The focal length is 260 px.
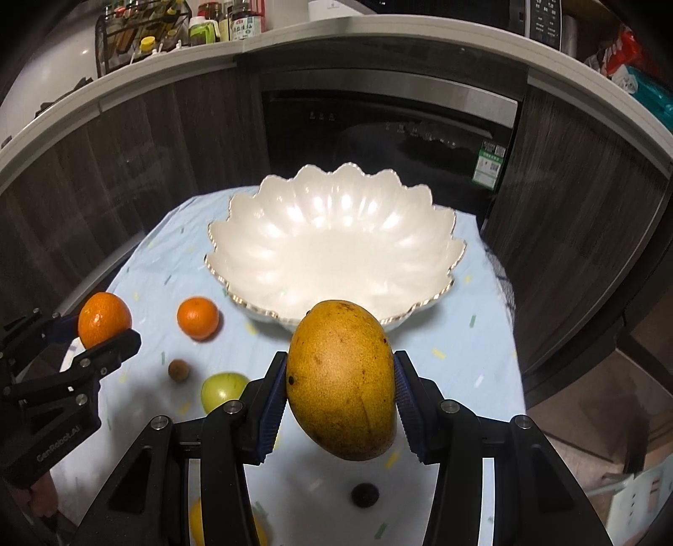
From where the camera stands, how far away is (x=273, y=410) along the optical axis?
0.08 meters

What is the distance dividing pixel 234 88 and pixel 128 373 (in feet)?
2.19

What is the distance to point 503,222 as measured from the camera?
40.9 centimetres

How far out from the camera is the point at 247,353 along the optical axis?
24.1 cm

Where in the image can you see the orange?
(104, 319)

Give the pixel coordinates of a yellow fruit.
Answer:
(198,521)

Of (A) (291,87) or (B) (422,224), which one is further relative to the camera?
(A) (291,87)

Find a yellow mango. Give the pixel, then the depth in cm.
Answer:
(345, 370), 9.6 cm

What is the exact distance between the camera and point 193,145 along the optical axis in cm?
48.5

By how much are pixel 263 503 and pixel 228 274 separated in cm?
21.7

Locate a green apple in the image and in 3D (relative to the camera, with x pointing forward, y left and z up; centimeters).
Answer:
[221, 389], at (17.3, 9.0, -7.6)

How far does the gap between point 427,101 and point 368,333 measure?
1.440 feet

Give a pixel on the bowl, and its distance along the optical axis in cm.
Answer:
(337, 252), 32.7 cm

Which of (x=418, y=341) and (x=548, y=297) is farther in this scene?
(x=548, y=297)

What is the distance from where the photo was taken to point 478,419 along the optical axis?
6.4 centimetres

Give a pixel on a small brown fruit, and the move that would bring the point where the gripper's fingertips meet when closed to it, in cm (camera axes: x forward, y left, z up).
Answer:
(180, 370), offset (7.9, 15.6, -4.2)

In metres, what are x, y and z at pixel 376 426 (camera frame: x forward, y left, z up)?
(0.091, -0.014, -0.053)

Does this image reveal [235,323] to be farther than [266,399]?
Yes

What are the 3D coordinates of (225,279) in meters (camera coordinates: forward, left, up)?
(0.229, 0.108, 0.009)

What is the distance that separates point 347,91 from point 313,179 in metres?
0.24

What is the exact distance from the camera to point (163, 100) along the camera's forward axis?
348mm

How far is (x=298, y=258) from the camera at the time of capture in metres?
0.32

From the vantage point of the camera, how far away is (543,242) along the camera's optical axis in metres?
0.37
